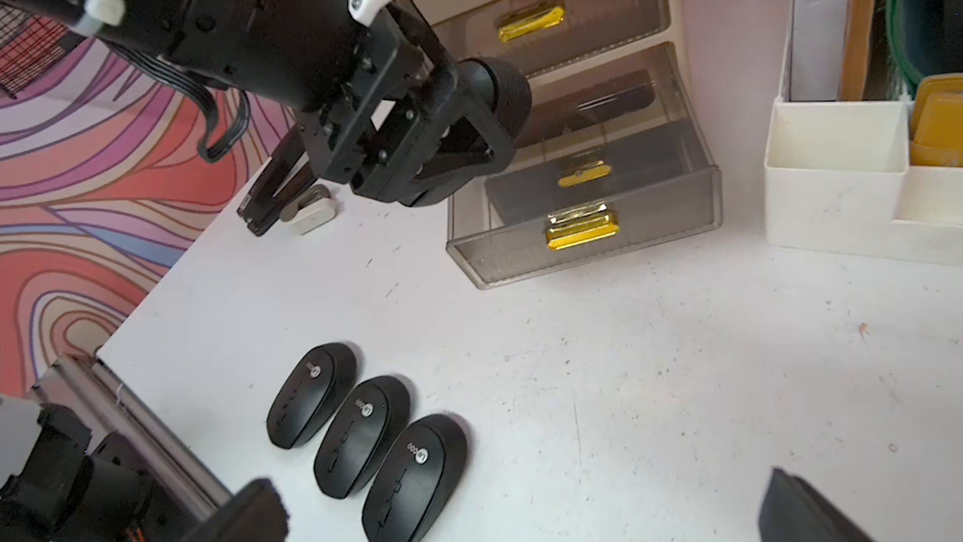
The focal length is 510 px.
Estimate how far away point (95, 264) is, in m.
0.679
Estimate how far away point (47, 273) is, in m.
0.641
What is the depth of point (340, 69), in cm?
21.7
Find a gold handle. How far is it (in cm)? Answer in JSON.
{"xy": [541, 15], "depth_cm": 38.0}
